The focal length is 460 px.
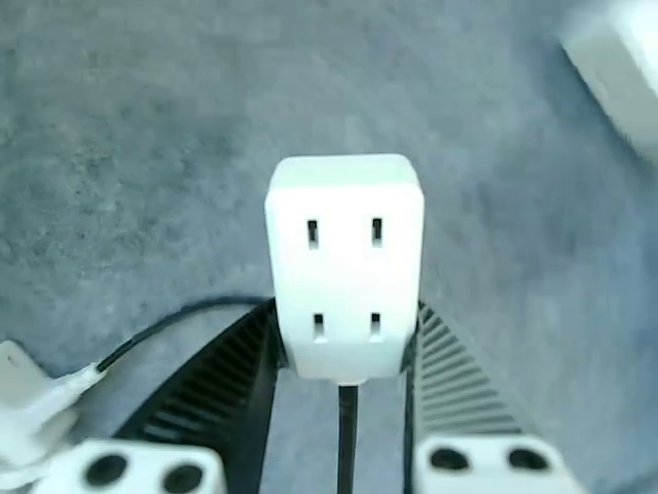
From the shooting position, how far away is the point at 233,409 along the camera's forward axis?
3.56 inches

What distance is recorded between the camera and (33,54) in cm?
15.1

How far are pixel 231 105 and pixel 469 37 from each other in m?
0.075

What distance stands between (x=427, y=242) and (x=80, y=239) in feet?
0.428

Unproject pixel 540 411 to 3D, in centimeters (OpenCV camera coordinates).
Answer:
(9.0, 6.9, 19.8)

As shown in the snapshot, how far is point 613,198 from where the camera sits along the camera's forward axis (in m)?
0.153

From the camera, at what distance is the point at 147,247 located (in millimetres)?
177

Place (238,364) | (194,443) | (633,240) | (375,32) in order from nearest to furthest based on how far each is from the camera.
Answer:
(194,443)
(238,364)
(375,32)
(633,240)

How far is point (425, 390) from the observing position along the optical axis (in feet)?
0.302

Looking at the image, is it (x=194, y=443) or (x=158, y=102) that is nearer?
(x=194, y=443)

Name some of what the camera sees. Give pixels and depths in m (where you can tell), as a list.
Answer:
- white outlet socket (344,258)
- plug (26,407): 0.193 m

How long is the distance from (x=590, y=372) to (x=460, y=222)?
86 mm

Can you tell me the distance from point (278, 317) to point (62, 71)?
110 mm

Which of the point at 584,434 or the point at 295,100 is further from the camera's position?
the point at 584,434

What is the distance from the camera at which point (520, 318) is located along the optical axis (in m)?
0.179

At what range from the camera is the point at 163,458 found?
0.244 feet

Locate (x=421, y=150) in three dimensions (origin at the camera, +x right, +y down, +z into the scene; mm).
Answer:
(31, -32, 153)

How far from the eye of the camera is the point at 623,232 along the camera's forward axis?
0.158 meters
